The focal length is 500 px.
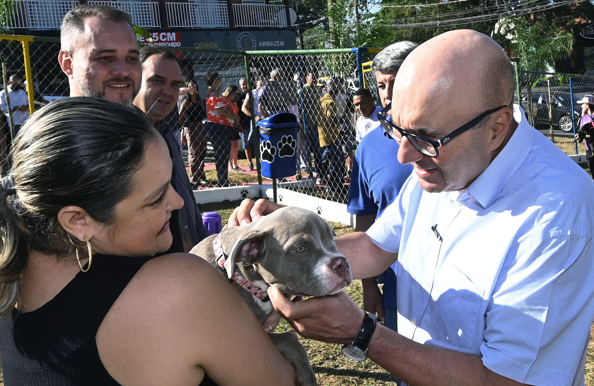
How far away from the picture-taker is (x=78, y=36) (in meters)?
3.59

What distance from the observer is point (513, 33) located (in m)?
33.6

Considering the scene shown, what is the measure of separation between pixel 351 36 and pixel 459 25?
29.8 m

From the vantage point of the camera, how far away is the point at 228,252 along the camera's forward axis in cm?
280

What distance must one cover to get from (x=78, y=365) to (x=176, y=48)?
6771mm

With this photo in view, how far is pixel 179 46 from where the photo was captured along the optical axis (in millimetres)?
27094

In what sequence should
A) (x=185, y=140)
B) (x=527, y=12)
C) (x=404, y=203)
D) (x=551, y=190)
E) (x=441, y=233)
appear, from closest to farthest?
(x=551, y=190) → (x=441, y=233) → (x=404, y=203) → (x=185, y=140) → (x=527, y=12)

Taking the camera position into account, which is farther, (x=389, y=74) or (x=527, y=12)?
(x=527, y=12)

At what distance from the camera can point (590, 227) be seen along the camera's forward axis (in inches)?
77.4

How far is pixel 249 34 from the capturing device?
94.7 ft

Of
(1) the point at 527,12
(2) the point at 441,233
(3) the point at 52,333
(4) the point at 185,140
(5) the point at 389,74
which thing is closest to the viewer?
(3) the point at 52,333

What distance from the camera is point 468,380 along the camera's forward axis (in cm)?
208

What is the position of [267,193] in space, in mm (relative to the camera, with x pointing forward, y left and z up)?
(10789, 632, -12)

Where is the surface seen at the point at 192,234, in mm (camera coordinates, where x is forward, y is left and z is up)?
(3668, 761, -302)

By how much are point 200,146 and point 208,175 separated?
1.85 m

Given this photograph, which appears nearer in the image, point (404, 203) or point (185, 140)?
point (404, 203)

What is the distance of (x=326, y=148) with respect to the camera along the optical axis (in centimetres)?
1131

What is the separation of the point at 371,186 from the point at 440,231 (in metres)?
1.46

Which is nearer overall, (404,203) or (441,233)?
(441,233)

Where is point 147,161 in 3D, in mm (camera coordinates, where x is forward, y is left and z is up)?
(1761, 521, 111)

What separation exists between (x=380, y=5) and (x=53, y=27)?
28517mm

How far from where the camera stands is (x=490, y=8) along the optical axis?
4341 cm

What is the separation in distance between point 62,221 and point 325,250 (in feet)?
4.95
